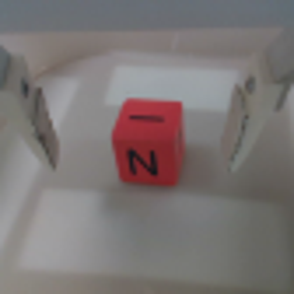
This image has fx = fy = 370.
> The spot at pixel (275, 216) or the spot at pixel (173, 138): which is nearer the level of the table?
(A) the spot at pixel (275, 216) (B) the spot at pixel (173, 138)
A
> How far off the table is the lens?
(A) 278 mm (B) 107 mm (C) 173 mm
C
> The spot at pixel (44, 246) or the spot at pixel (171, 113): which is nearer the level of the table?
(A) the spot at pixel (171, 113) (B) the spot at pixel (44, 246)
B
